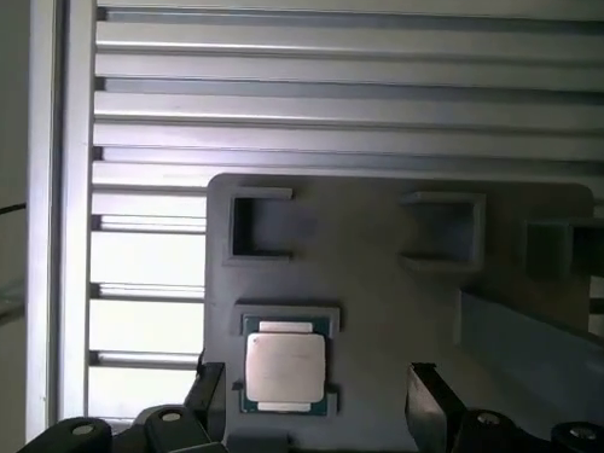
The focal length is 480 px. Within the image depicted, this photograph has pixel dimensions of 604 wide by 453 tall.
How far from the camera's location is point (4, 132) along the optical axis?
3.578ft

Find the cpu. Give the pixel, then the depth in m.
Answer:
(284, 367), 0.254 m

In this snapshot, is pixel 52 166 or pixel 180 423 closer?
pixel 180 423

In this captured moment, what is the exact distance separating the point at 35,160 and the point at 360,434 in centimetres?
24.4

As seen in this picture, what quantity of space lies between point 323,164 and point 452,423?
0.183 meters

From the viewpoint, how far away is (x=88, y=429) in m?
0.096

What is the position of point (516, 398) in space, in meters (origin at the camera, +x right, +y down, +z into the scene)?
(0.122, 0.098, 0.275)

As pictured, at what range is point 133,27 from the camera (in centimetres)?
26.9

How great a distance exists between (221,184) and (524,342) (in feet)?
0.553

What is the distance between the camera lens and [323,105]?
27.4 centimetres

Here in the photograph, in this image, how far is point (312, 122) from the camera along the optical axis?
27.5 cm

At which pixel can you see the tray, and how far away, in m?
(376, 286), 0.270 m

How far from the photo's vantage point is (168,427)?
0.101 m

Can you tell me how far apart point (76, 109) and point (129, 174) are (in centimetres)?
4.8

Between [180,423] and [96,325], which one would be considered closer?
[180,423]

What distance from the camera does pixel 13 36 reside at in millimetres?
1088

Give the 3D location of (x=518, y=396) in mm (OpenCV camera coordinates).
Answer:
(123, 97, 275)

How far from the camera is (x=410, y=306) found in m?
0.271

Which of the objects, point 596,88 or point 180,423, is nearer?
point 180,423
